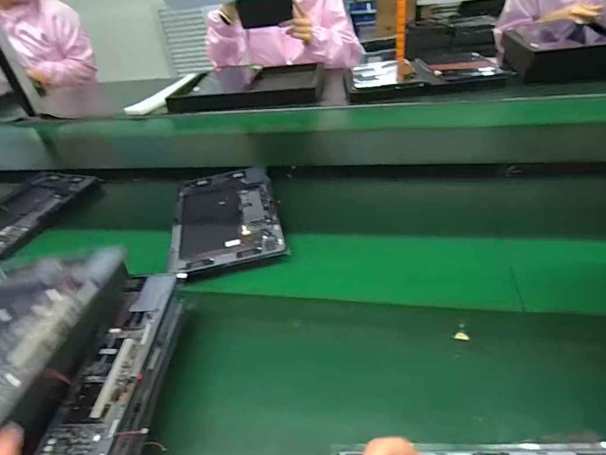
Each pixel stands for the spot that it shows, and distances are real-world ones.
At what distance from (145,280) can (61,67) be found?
5.479 ft

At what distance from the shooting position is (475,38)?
6.976 feet

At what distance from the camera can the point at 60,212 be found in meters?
0.770

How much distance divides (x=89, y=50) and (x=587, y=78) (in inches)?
76.57

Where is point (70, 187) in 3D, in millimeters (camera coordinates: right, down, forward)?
(-499, -87, 832)

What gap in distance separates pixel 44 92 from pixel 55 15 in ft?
1.045

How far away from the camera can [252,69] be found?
131.8 centimetres

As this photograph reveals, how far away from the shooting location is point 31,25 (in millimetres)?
1615

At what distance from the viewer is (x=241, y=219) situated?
1.999 feet

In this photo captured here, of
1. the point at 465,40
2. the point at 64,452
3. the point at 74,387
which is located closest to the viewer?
the point at 64,452

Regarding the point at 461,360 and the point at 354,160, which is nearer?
the point at 461,360

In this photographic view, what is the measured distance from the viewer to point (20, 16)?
5.161 feet

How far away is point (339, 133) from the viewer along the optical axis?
3.830 feet

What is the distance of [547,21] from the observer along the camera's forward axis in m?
1.073

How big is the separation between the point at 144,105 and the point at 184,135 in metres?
0.137

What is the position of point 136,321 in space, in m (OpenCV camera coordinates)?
(-0.166, 0.094, 0.388)

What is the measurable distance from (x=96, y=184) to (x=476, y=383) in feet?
2.557

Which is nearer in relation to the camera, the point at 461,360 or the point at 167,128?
the point at 461,360

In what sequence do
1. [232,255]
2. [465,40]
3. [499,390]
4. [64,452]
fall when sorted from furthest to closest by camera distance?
[465,40]
[232,255]
[499,390]
[64,452]

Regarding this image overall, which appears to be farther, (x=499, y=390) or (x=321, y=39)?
(x=321, y=39)

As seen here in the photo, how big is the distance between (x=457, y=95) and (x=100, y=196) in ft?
2.822

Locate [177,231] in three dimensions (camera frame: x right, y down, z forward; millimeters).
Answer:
(-195, 6, 603)

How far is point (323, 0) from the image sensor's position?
4.091ft
